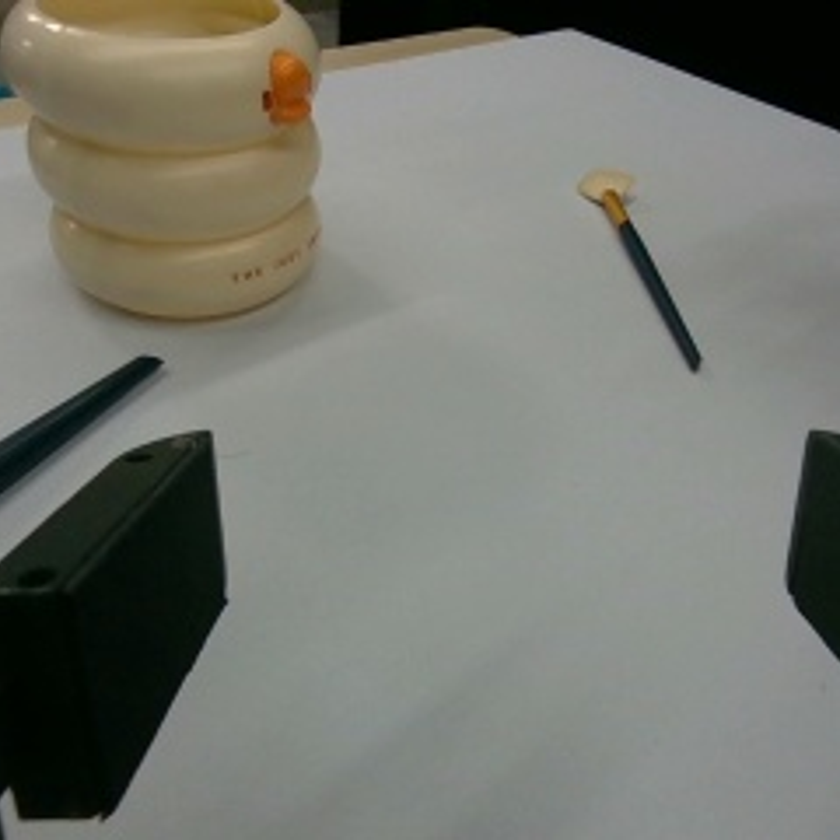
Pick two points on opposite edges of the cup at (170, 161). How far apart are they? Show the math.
Actual size ≈ 9.5 cm
Edge pixels: (29, 161), (316, 161)
Apparent size = 316 - 29 = 287 px
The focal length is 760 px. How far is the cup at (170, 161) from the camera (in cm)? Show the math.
Distance from the camera = focal length · actual size / apparent size = 760 · 9.5 / 287 = 25.2 cm
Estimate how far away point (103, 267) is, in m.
0.268
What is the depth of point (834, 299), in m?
0.356
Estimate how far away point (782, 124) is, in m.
0.527
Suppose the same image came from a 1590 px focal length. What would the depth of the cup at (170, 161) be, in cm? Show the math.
Distance from the camera = focal length · actual size / apparent size = 1590 · 9.5 / 287 = 52.6 cm
